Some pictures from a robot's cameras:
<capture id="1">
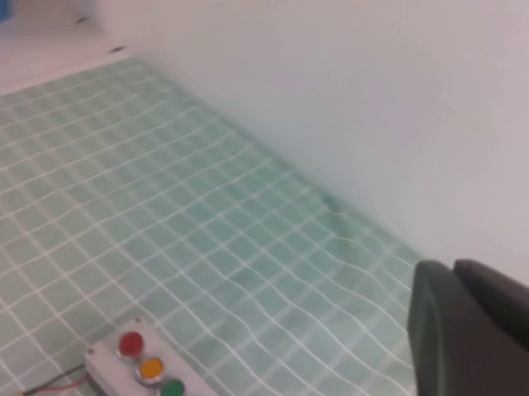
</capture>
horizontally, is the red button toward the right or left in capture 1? left
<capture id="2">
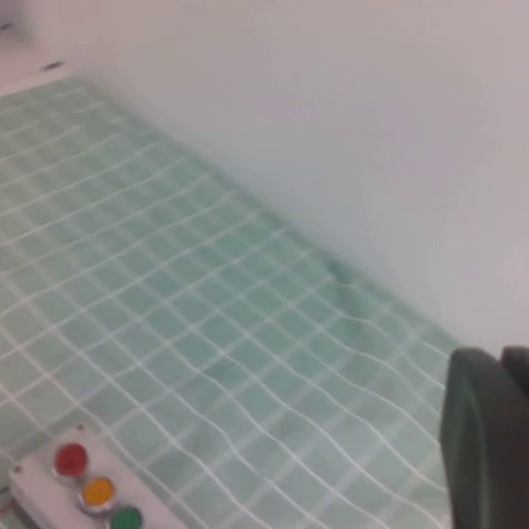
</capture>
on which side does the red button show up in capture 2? left
